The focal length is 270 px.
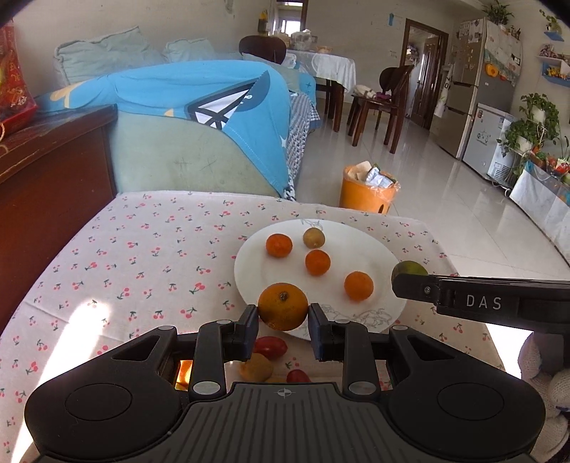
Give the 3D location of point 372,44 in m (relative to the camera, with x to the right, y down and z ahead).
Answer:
(1.411, -3.345, 3.293)

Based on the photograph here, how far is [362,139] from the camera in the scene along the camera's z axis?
228.1cm

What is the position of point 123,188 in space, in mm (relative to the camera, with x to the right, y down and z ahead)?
(-315, -113, 436)

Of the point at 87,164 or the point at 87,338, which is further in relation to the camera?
the point at 87,164

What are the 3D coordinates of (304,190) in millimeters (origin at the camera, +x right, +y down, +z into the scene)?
(85, -276, 1269)

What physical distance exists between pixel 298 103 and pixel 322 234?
127.3 centimetres

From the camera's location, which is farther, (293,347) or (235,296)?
(235,296)

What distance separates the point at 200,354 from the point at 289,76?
1920mm

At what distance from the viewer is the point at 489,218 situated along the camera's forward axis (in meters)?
1.38

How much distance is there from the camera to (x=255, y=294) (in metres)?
0.27

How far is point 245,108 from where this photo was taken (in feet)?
1.16

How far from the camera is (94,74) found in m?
0.42

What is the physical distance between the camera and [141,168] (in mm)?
413

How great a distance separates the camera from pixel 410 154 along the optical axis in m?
2.19

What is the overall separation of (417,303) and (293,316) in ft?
0.73

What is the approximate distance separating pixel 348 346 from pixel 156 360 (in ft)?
0.20

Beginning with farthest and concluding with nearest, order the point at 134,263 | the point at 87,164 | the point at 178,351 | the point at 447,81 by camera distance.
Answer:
the point at 447,81
the point at 87,164
the point at 134,263
the point at 178,351

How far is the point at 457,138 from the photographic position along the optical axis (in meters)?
2.39

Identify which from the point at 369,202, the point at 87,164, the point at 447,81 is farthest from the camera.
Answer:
the point at 447,81

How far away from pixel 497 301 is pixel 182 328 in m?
0.25

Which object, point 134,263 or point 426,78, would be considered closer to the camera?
point 134,263

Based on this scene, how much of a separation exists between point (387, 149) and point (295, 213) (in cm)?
211.0

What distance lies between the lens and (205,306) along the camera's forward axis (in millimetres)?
265
